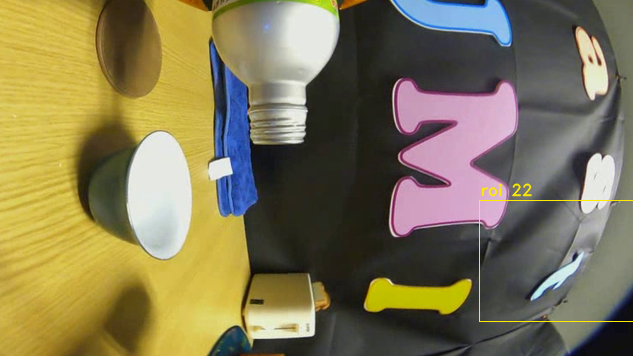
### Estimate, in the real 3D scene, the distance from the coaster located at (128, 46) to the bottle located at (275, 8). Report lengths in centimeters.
15.2 centimetres

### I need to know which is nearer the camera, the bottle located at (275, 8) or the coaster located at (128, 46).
The bottle

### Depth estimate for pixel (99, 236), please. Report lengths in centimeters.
13.3 centimetres

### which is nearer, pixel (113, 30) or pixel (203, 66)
Pixel (113, 30)

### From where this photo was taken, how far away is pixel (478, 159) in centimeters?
47.6 centimetres

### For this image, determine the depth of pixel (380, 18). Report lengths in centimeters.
39.3 centimetres

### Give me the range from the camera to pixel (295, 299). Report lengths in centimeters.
53.3 centimetres

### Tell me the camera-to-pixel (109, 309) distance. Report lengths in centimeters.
12.8 centimetres

